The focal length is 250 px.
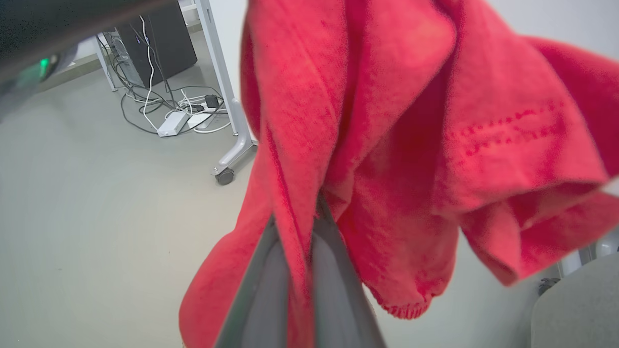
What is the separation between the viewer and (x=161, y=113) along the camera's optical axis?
4.365 ft

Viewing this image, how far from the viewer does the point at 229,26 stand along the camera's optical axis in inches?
26.46

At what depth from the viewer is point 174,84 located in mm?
1684

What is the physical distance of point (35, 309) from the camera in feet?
1.888

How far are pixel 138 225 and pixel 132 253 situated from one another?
0.104 meters

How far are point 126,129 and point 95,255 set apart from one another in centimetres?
79.0

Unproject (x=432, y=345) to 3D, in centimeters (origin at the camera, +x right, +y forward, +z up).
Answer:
(24.8, 49.1, -34.8)

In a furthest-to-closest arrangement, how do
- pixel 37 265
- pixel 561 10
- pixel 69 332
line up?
pixel 37 265, pixel 69 332, pixel 561 10

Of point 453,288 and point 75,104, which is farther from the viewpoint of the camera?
point 75,104

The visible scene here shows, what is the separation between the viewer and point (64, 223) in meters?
0.788

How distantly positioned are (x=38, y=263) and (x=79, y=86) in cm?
176.0

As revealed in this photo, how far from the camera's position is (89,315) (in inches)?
22.25

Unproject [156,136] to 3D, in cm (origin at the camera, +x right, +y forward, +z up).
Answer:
(-73.6, 115.4, 18.1)

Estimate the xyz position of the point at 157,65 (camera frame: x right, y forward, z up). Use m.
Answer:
(-1.009, 1.589, 0.721)

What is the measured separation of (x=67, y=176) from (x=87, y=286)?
0.628 m

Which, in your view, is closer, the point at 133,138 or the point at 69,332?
the point at 69,332

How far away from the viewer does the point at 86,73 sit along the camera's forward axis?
2012mm

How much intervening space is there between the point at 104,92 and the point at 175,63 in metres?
0.523

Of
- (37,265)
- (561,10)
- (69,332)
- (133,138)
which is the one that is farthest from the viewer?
(133,138)

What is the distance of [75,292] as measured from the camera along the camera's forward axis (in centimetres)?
61.0

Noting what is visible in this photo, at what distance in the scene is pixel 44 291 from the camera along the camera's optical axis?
2.015 feet

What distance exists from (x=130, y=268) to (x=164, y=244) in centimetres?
10.0
